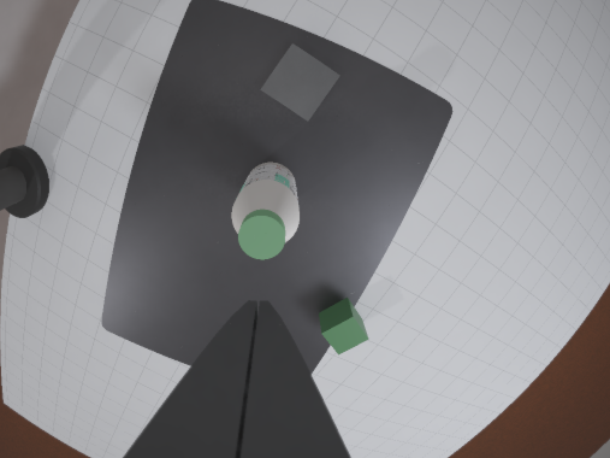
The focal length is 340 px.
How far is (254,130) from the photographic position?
12.56 inches

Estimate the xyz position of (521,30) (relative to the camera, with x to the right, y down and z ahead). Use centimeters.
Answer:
(25.7, -22.2, 29.0)

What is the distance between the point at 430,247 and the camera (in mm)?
376

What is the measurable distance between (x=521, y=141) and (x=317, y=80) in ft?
0.826

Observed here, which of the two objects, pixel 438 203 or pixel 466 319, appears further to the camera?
pixel 466 319

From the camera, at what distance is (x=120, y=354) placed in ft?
1.358

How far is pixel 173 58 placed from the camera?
287 millimetres

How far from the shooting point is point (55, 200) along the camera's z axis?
1.083 ft

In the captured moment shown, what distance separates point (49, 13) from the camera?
399 millimetres

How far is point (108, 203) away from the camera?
1.102 ft

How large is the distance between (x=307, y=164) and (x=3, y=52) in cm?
54.8

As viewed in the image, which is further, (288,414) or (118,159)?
(118,159)

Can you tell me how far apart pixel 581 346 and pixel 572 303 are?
64.86 inches

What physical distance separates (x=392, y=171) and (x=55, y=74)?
39.1 cm

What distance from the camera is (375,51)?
298 mm

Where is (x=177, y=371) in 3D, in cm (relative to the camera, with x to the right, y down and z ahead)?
(-17.6, 20.4, 42.6)

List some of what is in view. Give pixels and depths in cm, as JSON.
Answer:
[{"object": "bottle", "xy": [265, 207], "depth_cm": 22.4}, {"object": "tile", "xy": [300, 82], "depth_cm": 29.9}, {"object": "block", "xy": [342, 326], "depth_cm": 35.7}]
